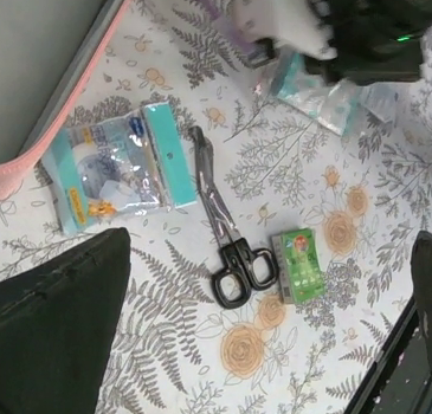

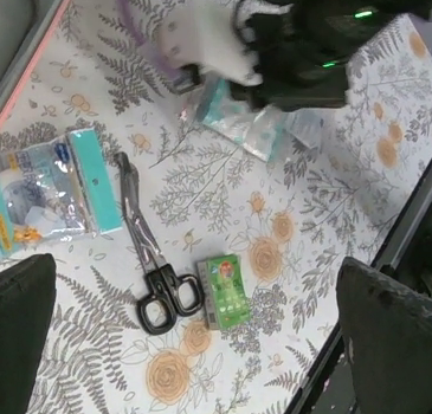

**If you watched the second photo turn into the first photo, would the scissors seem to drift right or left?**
right

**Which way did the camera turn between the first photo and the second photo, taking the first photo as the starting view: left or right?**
right

